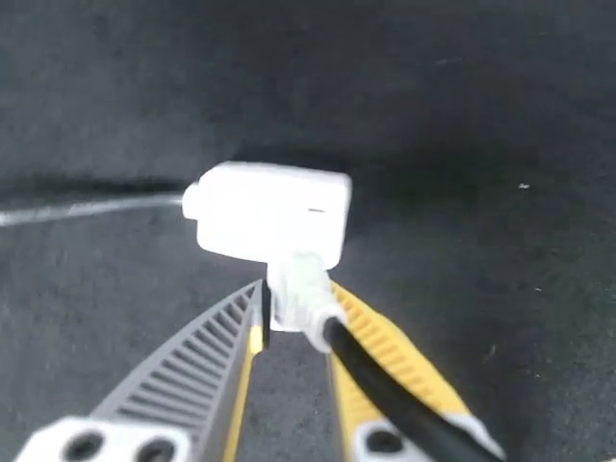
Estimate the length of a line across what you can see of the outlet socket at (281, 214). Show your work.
Physical size ≈ 5.7 cm
Edge pixels: (182, 202), (346, 223)
Size in the image = √((346 - 182)² + (223 - 202)²) = 165 px
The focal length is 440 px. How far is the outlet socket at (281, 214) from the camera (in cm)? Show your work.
Distance from the camera = focal length · physical size / size in the image = 440 · 5.7 / 165 = 15.2 cm
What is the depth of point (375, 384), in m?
0.085
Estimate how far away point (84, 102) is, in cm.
16.0
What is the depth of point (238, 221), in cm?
14.5
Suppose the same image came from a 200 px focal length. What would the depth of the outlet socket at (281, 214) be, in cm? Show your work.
Distance from the camera = focal length · physical size / size in the image = 200 · 5.7 / 165 = 6.9 cm
